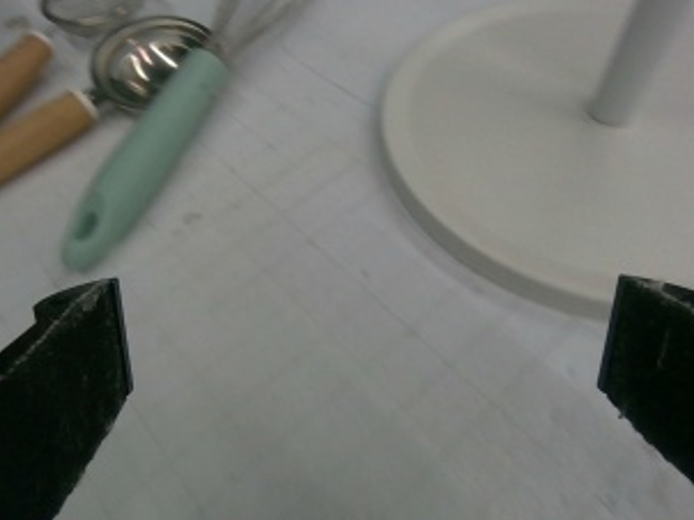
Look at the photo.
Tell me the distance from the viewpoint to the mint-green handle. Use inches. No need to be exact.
9

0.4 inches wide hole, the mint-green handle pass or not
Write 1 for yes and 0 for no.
0

